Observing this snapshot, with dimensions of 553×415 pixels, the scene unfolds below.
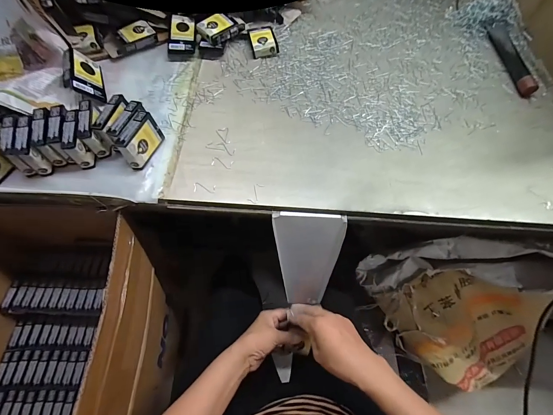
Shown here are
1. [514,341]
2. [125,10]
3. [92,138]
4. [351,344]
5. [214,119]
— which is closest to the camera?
[351,344]

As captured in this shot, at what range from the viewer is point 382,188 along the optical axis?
0.439 metres

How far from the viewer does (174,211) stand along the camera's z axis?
0.431 m

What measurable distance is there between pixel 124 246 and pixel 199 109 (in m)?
0.276

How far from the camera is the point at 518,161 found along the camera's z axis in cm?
47.5

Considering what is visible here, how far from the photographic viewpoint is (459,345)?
767 millimetres

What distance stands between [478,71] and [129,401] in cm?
90.9

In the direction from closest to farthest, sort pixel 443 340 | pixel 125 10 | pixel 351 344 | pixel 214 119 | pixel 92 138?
pixel 351 344 → pixel 92 138 → pixel 214 119 → pixel 125 10 → pixel 443 340

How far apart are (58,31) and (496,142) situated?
0.826 meters

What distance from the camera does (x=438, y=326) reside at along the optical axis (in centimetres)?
75.1

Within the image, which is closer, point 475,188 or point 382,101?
point 475,188

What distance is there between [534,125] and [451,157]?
0.660ft

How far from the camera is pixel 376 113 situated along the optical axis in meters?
0.507

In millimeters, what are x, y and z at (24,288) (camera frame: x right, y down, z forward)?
(-567, 182, 604)

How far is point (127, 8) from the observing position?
551 mm

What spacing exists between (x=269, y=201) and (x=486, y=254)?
1.830ft

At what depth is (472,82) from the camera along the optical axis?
55.4 cm

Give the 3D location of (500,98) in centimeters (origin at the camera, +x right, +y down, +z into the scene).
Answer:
(45.0, -21.9, 53.8)

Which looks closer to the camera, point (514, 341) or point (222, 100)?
point (222, 100)

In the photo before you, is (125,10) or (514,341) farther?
(514,341)

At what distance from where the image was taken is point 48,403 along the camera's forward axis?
1.804ft

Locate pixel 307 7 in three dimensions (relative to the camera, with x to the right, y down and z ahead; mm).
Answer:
(75, -486, 652)

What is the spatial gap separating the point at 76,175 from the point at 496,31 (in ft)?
2.986
